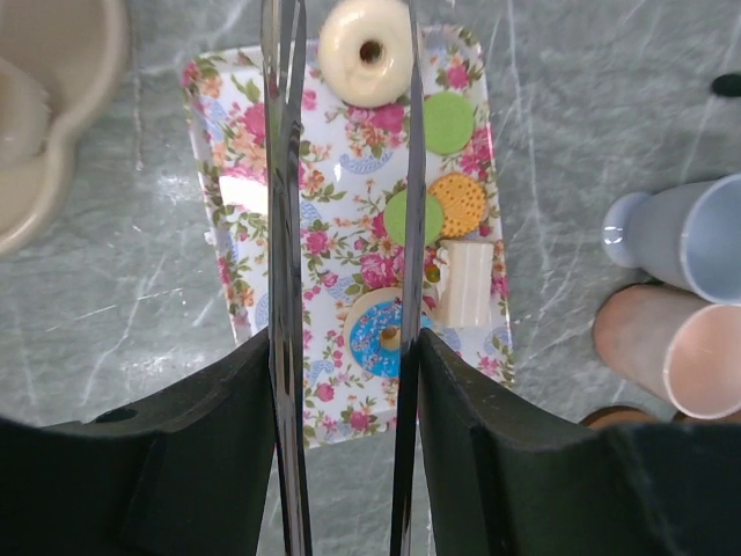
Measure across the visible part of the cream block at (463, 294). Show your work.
Physical size ≈ 6.4 cm
Edges: (462, 327), (465, 242)
Size in pixels = sqrt((465 - 462)^2 + (327 - 242)^2) = 85 px
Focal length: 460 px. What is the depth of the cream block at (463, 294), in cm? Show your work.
Depth = focal length * physical size / size in pixels = 460 * 6.4 / 85 = 34.6 cm
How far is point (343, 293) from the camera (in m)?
0.354
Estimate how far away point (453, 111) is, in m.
0.336
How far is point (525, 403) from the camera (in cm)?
8.5
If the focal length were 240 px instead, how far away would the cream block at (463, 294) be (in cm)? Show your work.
Depth = focal length * physical size / size in pixels = 240 * 6.4 / 85 = 18.1 cm
